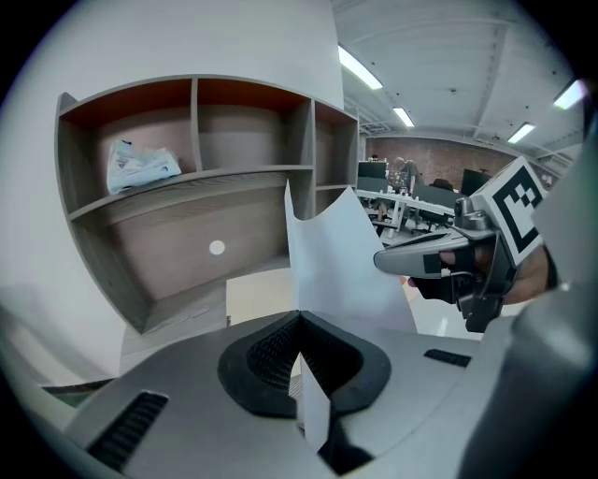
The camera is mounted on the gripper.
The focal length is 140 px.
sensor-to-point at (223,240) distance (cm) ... 43.6
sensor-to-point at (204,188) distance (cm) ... 33.5
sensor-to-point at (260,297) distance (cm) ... 37.1
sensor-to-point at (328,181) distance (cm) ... 63.3
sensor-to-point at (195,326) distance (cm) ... 28.0
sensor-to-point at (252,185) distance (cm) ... 42.3
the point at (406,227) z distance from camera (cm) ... 263.1
